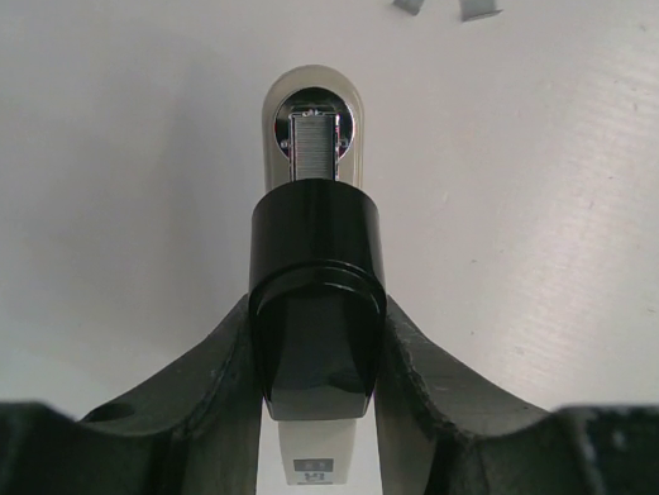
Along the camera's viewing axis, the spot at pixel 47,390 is 0.290 m out.
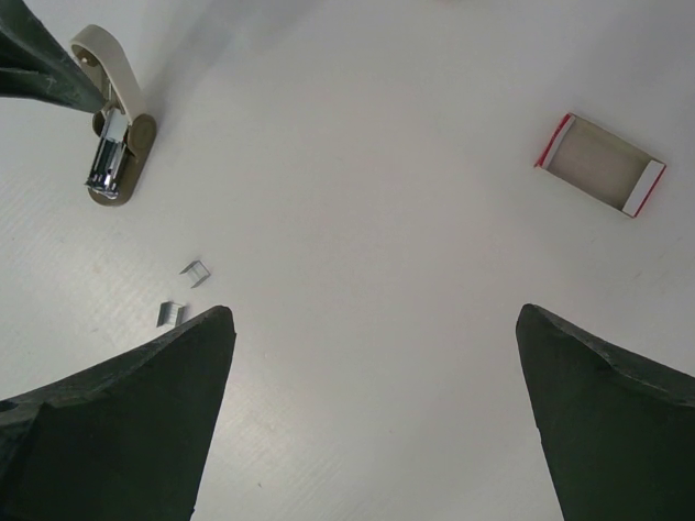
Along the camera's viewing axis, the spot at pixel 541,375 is 0.124 m out.
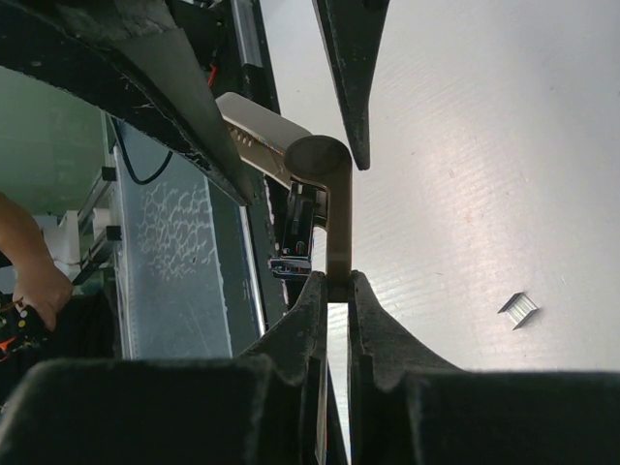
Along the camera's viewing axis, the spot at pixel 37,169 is 1.774 m out.
